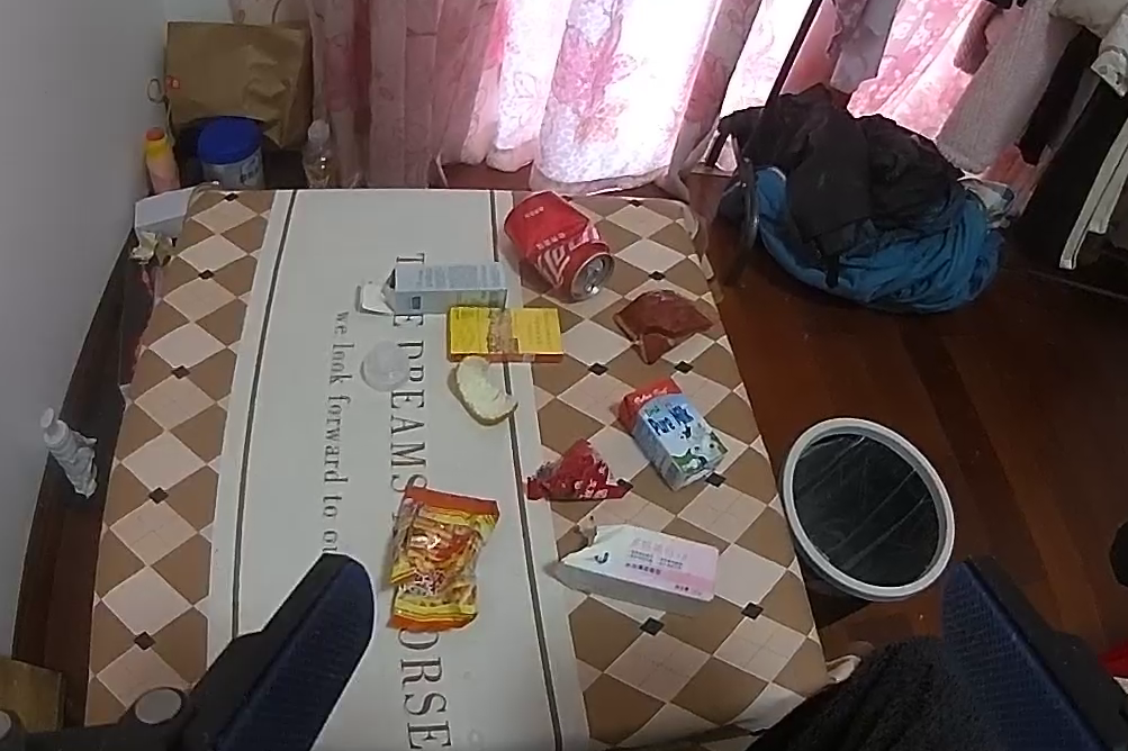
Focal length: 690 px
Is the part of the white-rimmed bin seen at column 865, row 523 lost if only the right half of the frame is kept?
no
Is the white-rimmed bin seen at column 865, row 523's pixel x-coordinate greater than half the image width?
yes
